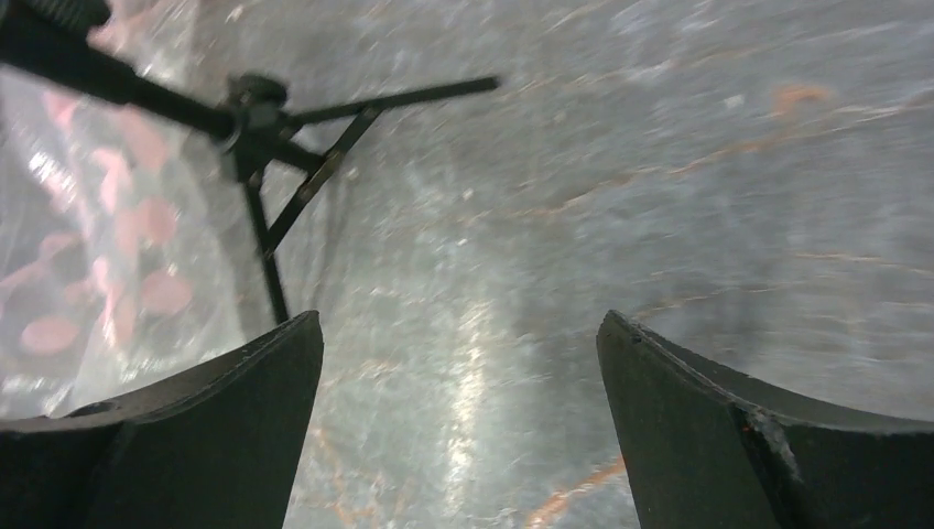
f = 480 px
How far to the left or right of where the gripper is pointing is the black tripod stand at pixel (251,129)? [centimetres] 9.4cm left to line up with the black tripod stand at pixel (251,129).
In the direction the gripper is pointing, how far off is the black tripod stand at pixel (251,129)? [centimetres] Approximately 10.1cm.
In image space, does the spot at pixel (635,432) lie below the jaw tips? Yes.
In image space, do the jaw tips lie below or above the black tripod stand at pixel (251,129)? The jaw tips appear below the black tripod stand at pixel (251,129) in the image.
